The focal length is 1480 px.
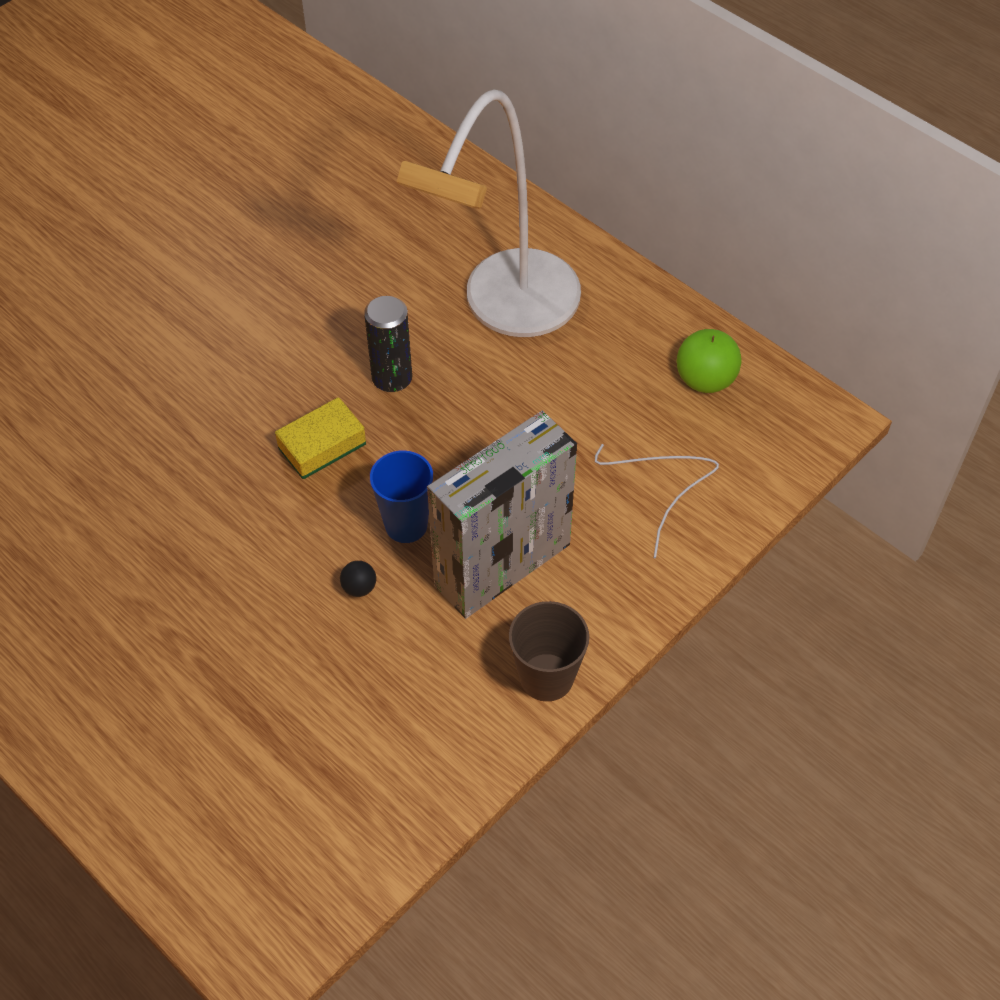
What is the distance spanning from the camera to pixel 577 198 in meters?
2.641

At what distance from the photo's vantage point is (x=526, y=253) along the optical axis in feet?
6.328

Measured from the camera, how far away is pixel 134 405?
1.899 meters

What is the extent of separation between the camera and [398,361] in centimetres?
185.9

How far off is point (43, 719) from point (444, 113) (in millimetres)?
1543

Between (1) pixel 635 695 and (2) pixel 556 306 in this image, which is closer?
(2) pixel 556 306

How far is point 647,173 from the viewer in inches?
96.65

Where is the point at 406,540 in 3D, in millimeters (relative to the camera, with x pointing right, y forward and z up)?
(-112, 1774, -49)

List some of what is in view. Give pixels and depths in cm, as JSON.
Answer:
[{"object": "box", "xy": [502, 513], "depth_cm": 160.1}]

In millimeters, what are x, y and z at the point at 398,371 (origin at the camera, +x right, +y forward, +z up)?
(-129, 1875, 163)

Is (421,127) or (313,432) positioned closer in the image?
(313,432)

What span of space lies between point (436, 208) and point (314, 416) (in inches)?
16.77

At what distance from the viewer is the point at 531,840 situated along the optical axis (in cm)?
230.2

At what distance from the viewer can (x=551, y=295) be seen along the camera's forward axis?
1982 millimetres

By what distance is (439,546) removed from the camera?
1.652 m

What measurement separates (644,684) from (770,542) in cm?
72.1

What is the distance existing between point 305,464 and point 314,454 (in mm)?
17

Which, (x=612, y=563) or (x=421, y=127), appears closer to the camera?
(x=612, y=563)
